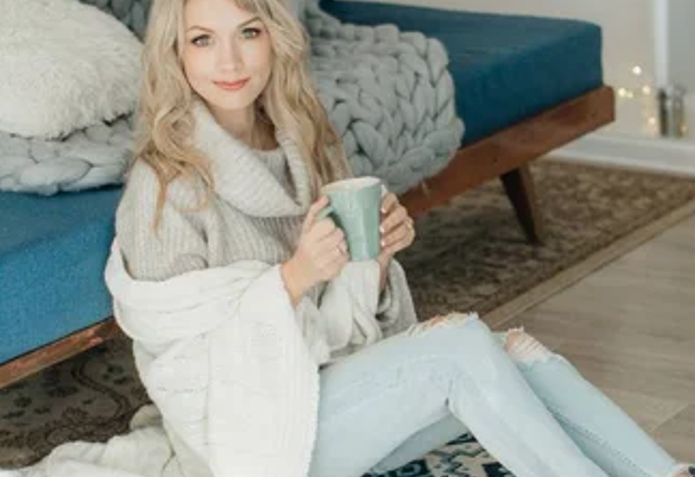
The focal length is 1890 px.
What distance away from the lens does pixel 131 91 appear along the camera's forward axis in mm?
2993

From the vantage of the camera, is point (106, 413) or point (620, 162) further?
point (620, 162)

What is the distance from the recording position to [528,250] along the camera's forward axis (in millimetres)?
3649

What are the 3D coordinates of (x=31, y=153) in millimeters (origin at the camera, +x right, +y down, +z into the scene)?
(-467, -125, 2807)

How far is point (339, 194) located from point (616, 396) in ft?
2.89

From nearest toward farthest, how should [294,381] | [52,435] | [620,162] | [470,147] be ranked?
1. [294,381]
2. [52,435]
3. [470,147]
4. [620,162]

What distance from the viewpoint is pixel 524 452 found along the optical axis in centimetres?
233

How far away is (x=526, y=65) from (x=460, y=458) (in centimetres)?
104

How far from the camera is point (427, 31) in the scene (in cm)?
364

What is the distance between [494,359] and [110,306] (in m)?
0.61

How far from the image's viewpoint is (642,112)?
4.30m

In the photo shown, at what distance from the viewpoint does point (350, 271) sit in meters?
2.53

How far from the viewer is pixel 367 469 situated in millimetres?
2521

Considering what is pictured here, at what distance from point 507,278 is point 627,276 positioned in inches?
8.7

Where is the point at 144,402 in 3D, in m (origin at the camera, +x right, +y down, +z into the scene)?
(-0.32, 0.26, 2.98)

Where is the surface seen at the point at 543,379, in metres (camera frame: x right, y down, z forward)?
(0.25, 0.18, 2.41)

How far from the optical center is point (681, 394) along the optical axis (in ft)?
9.51

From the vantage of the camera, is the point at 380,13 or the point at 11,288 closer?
the point at 11,288

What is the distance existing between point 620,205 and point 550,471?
65.1 inches

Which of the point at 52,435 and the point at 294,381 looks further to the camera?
the point at 52,435

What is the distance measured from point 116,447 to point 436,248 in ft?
3.91

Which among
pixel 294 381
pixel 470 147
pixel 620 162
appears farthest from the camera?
pixel 620 162

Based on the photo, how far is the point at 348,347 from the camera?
2574 millimetres
